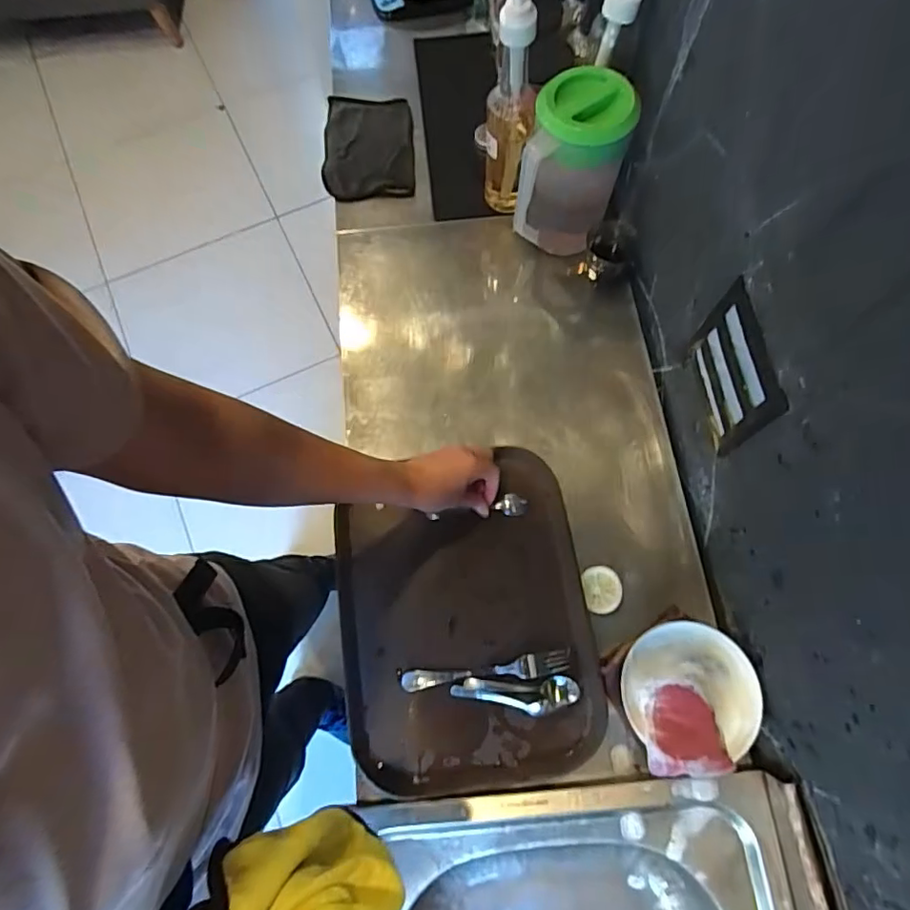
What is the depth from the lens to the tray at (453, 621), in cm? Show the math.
Edge pixels: (497, 446), (497, 790)
True size across the line of sight: about 43.4 cm
Size in pixels = 790 - 446 = 344 px
Focal length: about 540 px
Depth = focal length * true size / size in pixels = 540 * 43.4 / 344 = 68.1 cm
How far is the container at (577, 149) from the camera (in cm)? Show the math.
Edge pixels: (602, 66), (537, 248)
True size across the line of sight: about 27.5 cm
Size in pixels = sqrt((602 - 537)^2 + (248 - 66)^2) = 193 px
Depth = focal length * true size / size in pixels = 540 * 27.5 / 193 = 76.9 cm
